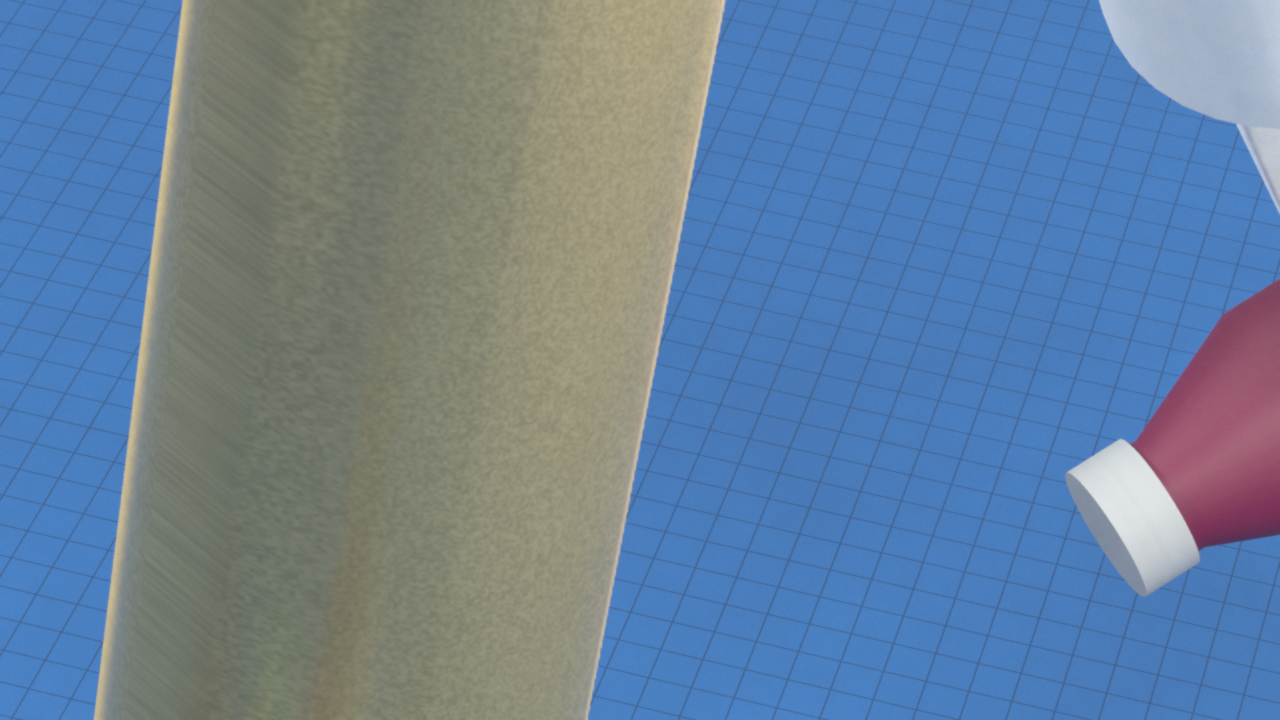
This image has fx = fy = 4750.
In this picture, how far from the camera is the spot at (155,282)?
Options: 31 centimetres | 67 centimetres
67 centimetres
i need the depth for the spot at (626,89)
Options: 44 centimetres | 62 centimetres
62 centimetres
Compared with the spot at (509,625), is the spot at (664,482) closer to the camera?
Options: No | Yes
No
Which is the more distant of the spot at (116,493) and the spot at (584,342)?
Options: the spot at (116,493) | the spot at (584,342)
the spot at (116,493)
